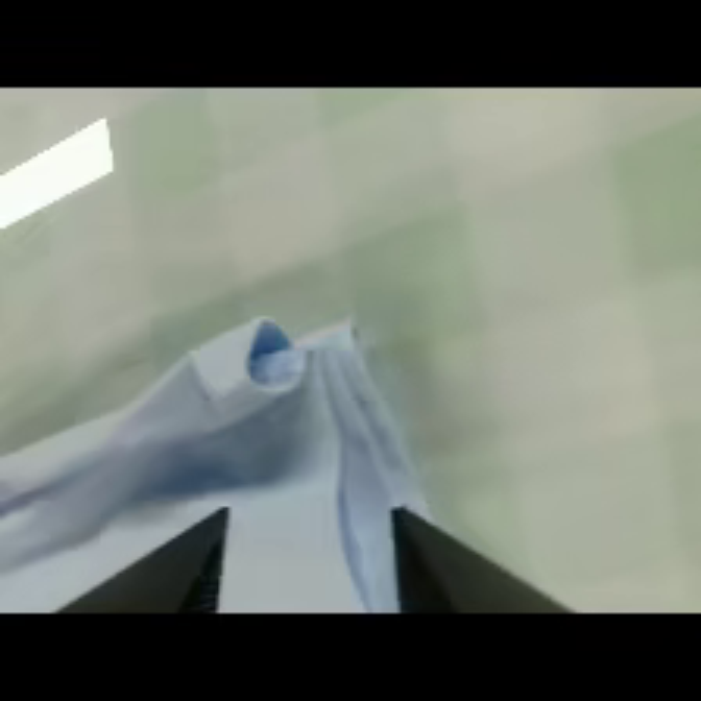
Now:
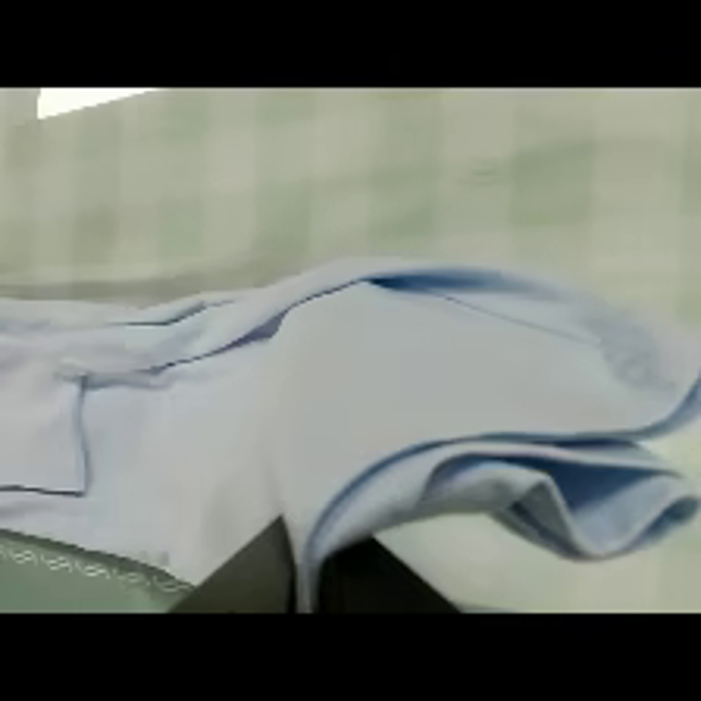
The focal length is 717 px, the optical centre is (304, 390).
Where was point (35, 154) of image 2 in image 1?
out of view
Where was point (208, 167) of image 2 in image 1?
out of view
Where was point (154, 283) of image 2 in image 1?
out of view
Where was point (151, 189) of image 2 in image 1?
out of view
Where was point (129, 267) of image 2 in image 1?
out of view
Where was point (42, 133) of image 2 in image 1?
out of view
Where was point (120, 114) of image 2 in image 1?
out of view
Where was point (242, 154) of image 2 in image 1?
out of view
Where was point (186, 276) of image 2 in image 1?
out of view
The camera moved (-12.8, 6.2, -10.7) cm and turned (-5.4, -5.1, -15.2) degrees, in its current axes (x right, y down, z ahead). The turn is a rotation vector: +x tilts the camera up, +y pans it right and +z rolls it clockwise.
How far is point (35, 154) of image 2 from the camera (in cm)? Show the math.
Same point in image 1: out of view, so can't triangulate
Depth ≈ 54.8 cm
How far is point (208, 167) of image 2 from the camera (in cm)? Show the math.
Same point in image 1: out of view, so can't triangulate
Depth ≈ 46.1 cm
